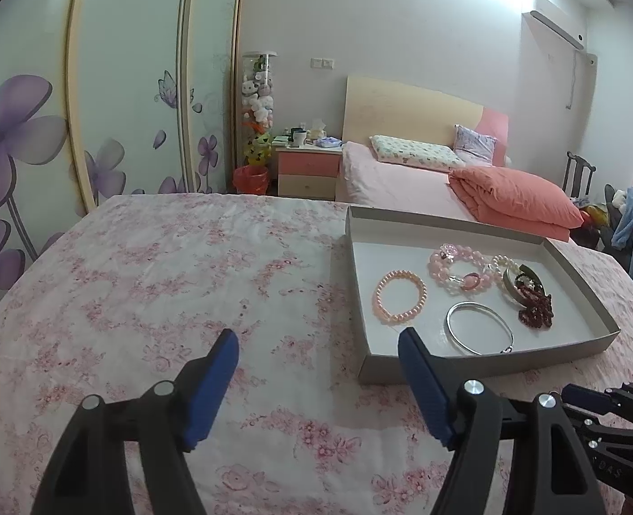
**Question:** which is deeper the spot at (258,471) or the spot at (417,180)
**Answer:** I'd go with the spot at (417,180).

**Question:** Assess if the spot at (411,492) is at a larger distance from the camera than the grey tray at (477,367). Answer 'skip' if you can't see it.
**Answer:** No.

